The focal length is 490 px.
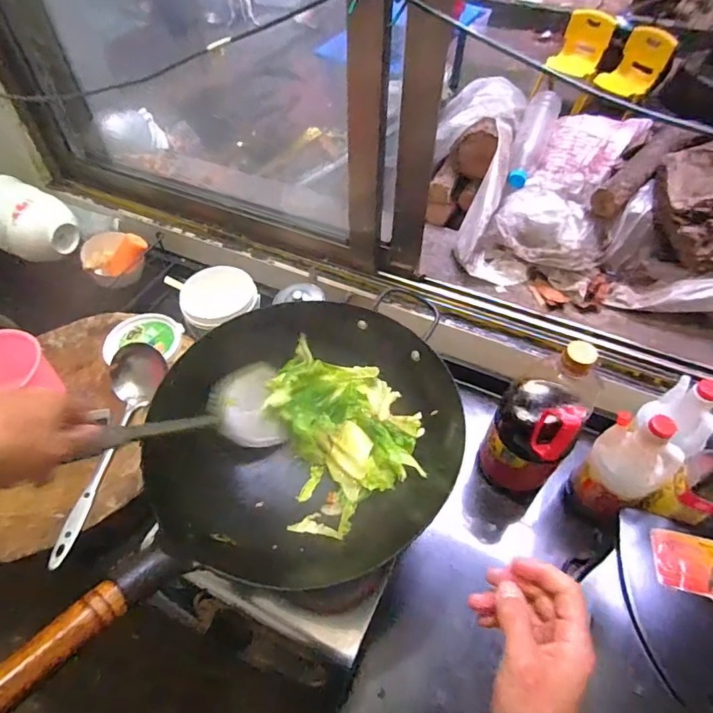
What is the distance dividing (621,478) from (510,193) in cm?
51.4

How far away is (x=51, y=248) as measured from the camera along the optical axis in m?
0.921

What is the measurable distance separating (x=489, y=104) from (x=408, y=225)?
1.114ft

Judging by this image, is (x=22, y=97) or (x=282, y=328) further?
(x=22, y=97)

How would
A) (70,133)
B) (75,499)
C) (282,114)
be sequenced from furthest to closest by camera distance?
(282,114) → (70,133) → (75,499)

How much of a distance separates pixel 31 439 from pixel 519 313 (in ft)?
2.388

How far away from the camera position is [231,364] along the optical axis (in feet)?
2.030

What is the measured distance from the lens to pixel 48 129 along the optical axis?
3.214 ft

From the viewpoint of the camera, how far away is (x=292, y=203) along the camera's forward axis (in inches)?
39.08

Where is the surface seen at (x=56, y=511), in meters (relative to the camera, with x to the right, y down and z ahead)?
(-0.406, 0.209, 0.658)

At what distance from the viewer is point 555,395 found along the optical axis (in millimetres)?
605

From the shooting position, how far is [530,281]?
870 mm

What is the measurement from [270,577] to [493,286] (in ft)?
1.967

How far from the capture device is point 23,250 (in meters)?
0.914

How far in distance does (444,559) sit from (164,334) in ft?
1.875

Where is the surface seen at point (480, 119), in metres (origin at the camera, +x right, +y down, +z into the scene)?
(0.229, -0.437, 0.899)

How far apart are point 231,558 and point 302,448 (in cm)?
15.5

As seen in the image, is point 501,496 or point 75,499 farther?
point 501,496

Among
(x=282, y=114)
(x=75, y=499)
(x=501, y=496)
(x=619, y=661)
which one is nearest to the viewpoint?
(x=619, y=661)

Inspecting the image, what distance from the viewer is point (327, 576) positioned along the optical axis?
58.0 cm

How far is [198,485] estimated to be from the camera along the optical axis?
562 millimetres

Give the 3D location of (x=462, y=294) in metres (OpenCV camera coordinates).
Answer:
(0.189, -0.109, 0.862)
